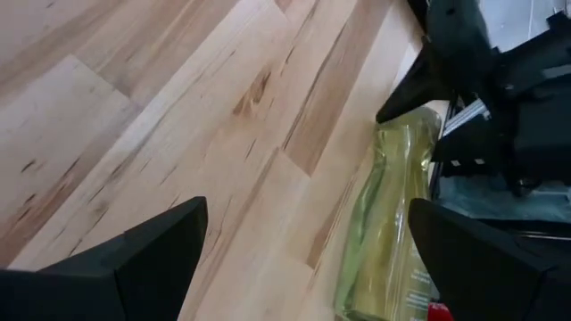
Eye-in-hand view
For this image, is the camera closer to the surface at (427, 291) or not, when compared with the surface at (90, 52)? Nope.
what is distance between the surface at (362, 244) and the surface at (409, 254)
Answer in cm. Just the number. 3.9
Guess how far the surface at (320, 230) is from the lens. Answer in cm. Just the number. 24.9
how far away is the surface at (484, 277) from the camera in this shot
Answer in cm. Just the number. 7.2
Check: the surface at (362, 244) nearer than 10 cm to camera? Nope.
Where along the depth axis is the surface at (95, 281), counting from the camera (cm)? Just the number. 5.1
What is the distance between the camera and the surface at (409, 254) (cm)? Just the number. 22.6
